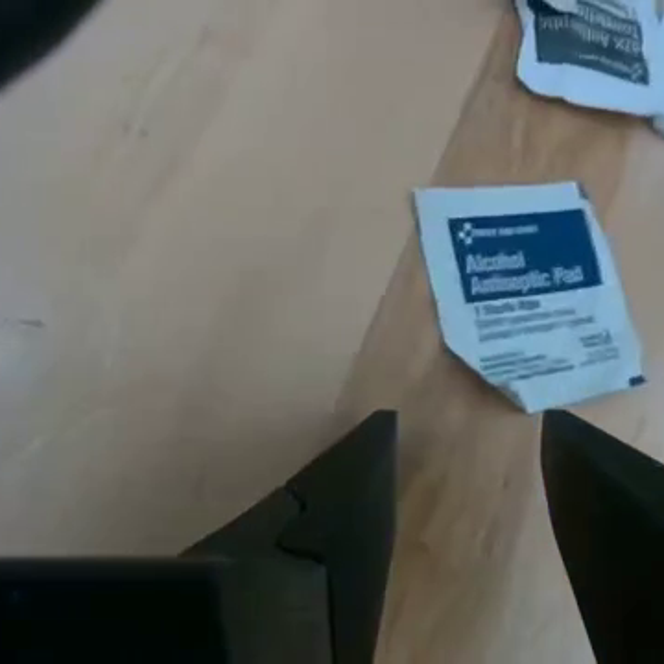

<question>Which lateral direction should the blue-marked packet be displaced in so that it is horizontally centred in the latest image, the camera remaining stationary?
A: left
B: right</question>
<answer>A: left</answer>
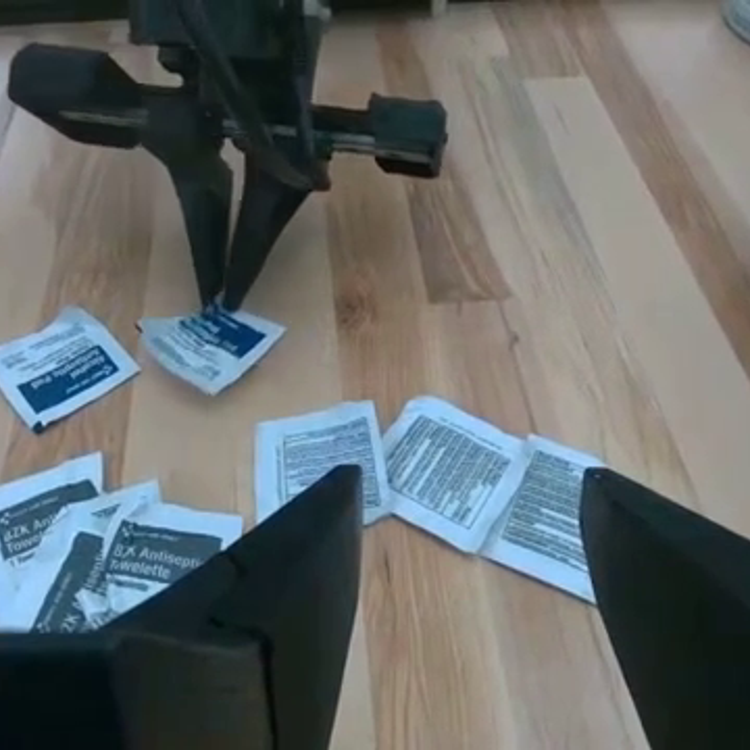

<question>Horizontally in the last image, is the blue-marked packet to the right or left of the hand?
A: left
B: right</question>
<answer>A: left</answer>
